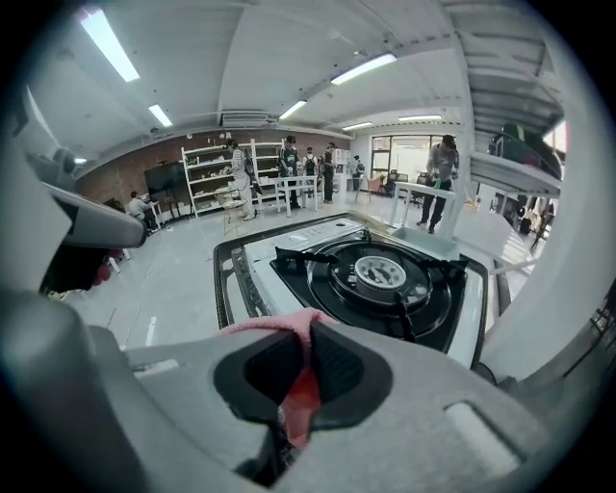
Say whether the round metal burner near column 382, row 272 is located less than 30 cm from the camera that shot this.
yep
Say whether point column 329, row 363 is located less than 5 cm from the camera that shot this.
nope
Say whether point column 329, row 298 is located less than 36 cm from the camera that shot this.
yep
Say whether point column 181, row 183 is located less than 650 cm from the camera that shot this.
yep
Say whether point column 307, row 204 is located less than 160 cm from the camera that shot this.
nope
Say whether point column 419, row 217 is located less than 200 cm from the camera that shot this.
nope
